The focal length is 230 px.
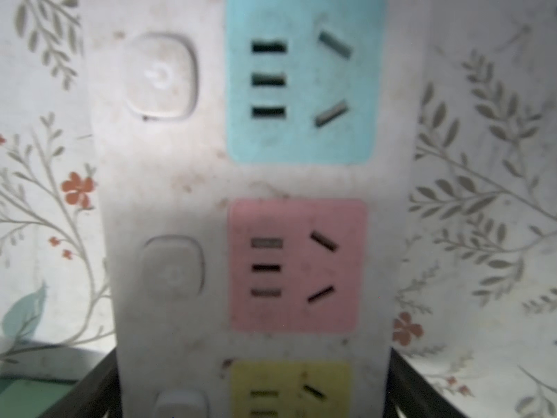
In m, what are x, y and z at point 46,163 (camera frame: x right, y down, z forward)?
(-0.088, -0.016, 0.079)

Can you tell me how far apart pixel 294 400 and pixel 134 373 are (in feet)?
0.150

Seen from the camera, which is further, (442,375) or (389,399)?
(442,375)

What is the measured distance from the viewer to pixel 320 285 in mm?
62

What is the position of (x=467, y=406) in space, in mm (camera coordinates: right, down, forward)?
(80, 79, 112)

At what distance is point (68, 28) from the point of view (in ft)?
0.235

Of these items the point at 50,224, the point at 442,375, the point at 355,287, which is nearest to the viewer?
the point at 355,287

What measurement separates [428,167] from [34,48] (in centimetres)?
14.5

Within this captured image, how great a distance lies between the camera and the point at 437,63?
0.275ft

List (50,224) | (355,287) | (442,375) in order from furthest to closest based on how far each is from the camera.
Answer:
(442,375) > (50,224) > (355,287)

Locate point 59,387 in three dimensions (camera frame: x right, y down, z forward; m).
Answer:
(-0.096, 0.073, 0.094)

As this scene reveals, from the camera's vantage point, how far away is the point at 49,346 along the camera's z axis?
0.308 feet

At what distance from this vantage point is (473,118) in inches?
3.47

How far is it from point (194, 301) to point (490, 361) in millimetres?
124

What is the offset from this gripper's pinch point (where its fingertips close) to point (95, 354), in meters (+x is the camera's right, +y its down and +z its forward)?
(-0.069, 0.012, 0.001)

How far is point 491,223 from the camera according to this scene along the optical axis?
0.316ft

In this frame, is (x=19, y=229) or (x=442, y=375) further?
(x=442, y=375)

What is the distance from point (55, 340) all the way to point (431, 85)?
0.576ft

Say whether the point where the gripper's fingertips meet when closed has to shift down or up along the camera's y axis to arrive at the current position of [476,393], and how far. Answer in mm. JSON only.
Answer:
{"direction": "down", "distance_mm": 25}

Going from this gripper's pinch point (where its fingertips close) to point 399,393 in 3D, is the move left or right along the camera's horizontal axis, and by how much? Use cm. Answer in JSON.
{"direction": "right", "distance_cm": 4.3}

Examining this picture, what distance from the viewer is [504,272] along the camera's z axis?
0.331ft

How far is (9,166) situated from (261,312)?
10.7cm

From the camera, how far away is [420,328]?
0.103m

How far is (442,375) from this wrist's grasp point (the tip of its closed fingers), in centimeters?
8.3

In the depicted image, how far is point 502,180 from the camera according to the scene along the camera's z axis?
0.093m

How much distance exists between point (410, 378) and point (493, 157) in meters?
0.076
